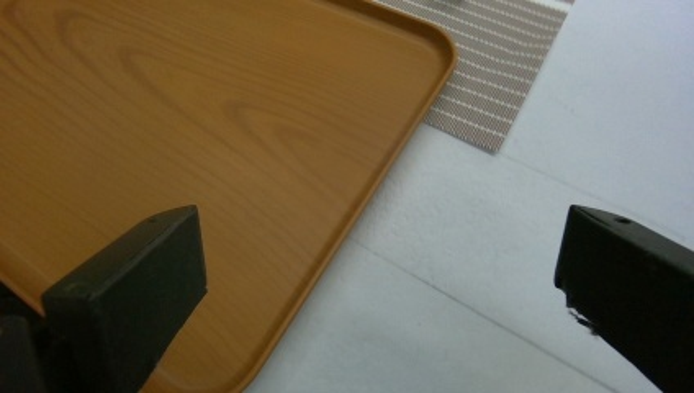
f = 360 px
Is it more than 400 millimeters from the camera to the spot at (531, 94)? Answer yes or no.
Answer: No.
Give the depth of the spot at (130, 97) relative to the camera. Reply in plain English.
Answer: The camera is 231 millimeters from the spot at (130, 97).
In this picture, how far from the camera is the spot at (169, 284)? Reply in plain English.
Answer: Looks like 74 millimeters.
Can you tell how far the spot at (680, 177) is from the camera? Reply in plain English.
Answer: I'd estimate 202 millimeters.
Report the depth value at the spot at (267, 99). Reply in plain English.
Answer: 228 millimeters from the camera.
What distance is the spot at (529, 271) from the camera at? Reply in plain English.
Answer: Looks like 179 millimeters.
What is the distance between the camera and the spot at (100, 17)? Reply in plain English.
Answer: The spot at (100, 17) sits about 269 millimeters away.
